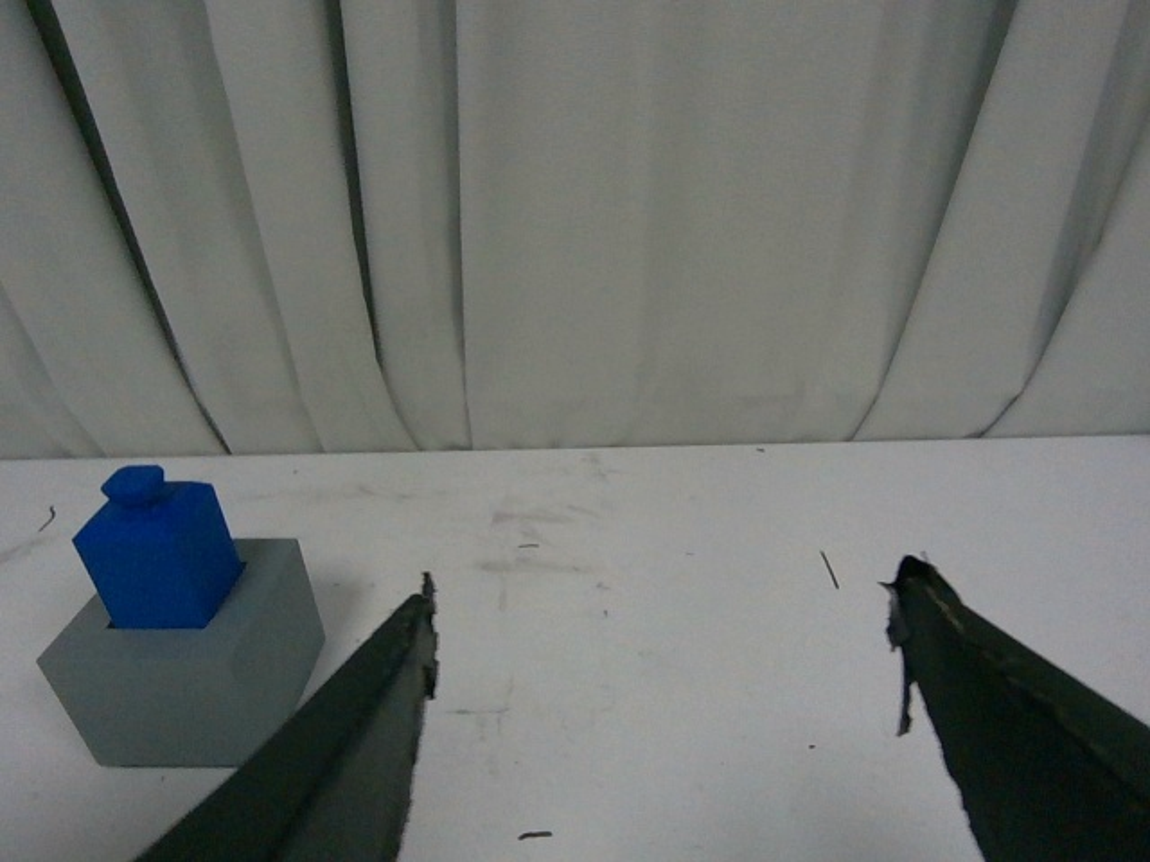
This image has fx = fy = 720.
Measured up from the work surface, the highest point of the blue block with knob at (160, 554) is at 153 mm.
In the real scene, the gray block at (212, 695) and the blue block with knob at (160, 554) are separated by 73 mm, point to point.
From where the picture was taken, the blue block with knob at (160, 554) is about 316 mm away.
